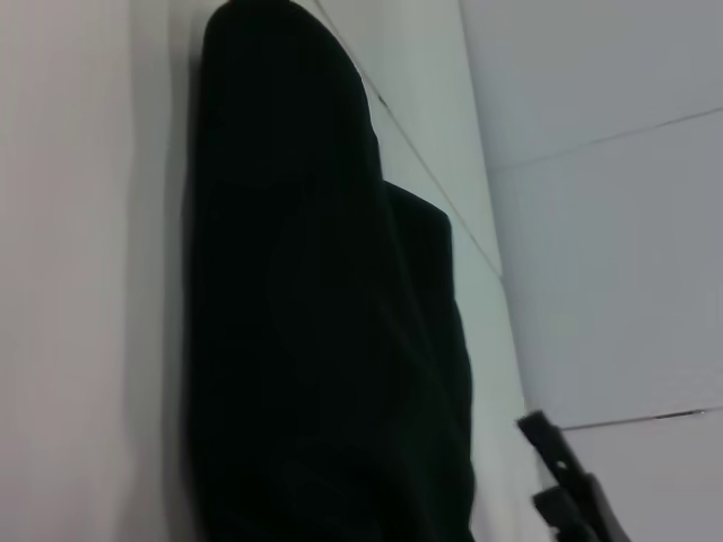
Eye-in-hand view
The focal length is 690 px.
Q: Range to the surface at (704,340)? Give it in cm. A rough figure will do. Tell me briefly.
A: That's 79 cm.
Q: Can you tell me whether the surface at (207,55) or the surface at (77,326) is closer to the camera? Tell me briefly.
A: Going with the surface at (77,326).
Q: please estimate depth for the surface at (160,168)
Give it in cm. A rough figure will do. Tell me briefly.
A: 23 cm or so.
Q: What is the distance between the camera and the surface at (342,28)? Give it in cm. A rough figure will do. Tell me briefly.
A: Looks like 45 cm.
